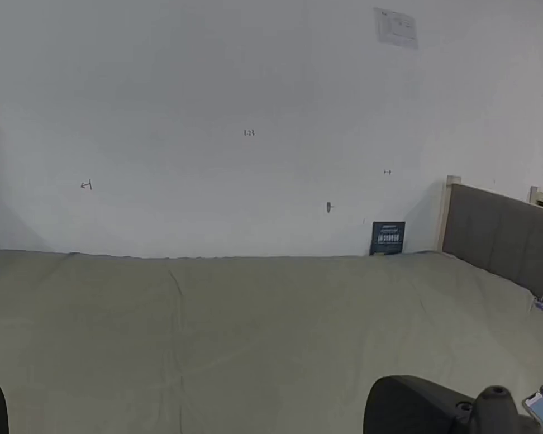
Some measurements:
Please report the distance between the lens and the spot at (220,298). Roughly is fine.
0.85 m.
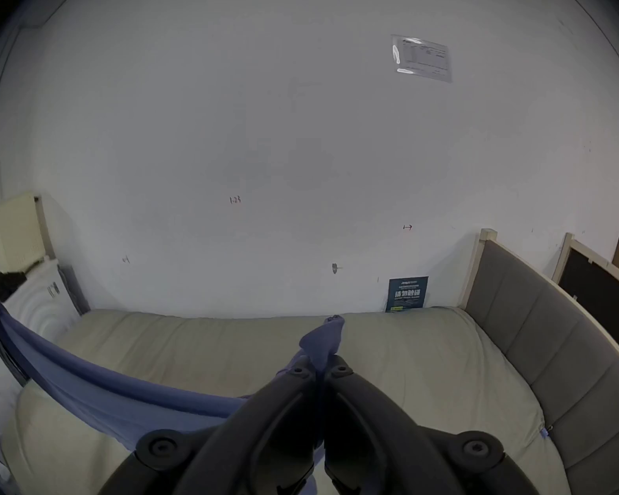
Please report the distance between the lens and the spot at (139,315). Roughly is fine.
0.88 m.
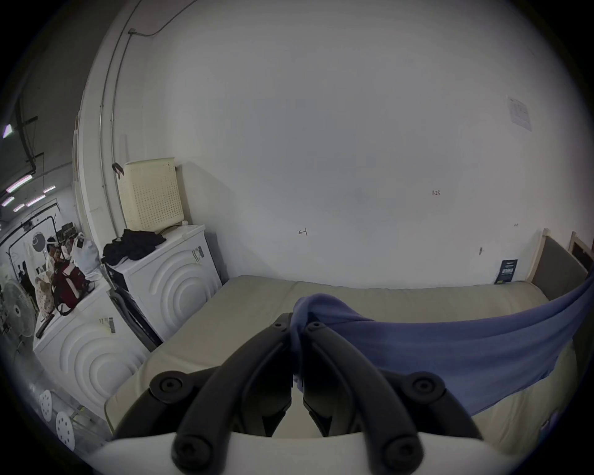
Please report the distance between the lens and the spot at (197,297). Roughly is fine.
0.92 m.
